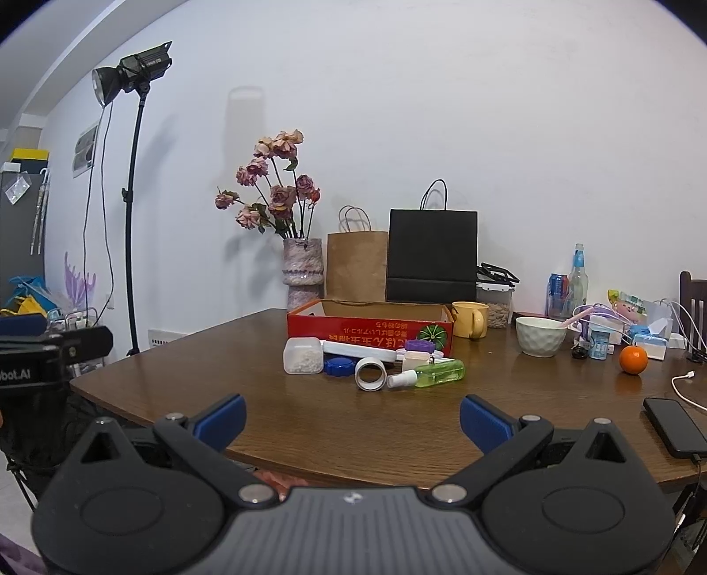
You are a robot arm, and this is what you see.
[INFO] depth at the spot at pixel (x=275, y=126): 105.8 centimetres
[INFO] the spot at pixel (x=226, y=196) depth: 97.8 centimetres
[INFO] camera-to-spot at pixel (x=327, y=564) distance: 3.9 centimetres
